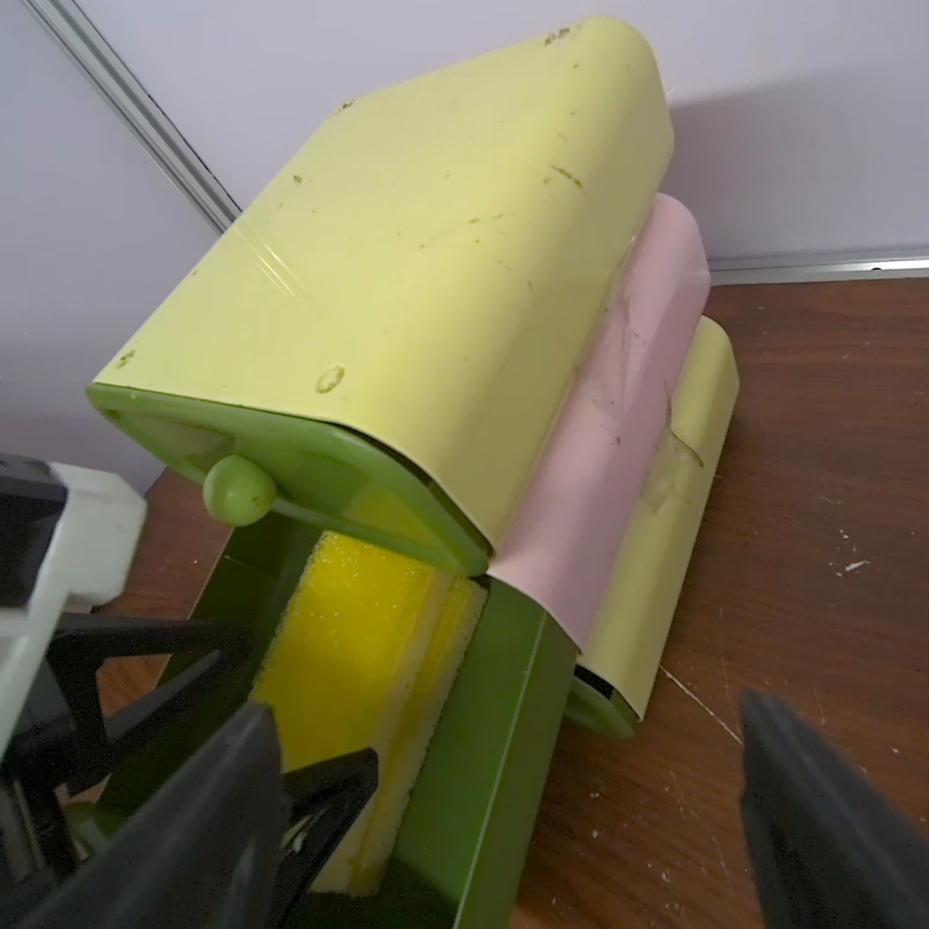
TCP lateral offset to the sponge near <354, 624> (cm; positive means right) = -5.8
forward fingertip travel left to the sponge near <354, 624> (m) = 0.126
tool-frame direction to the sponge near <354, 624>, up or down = down
